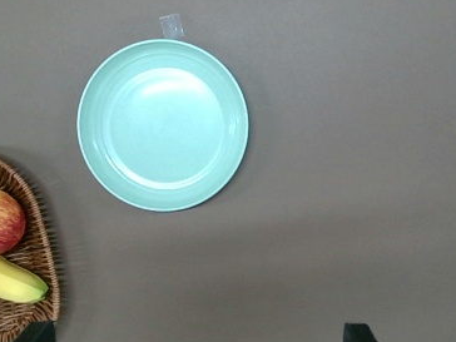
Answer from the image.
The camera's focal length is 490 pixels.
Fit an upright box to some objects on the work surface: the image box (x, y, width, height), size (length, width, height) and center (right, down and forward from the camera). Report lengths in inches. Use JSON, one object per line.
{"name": "turquoise plate", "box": [78, 39, 170, 173], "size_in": [7.6, 7.6, 0.8], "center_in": [-3.0, -2.1, 22.6]}

